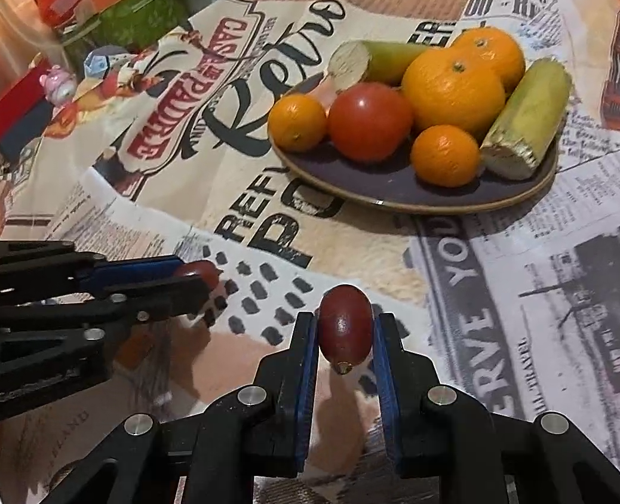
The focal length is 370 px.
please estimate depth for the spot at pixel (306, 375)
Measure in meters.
0.088
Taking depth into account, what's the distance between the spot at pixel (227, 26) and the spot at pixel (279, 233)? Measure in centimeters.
34.5
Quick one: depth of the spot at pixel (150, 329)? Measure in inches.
7.5
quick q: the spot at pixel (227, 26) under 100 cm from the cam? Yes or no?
Yes.
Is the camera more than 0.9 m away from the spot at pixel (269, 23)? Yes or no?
No.
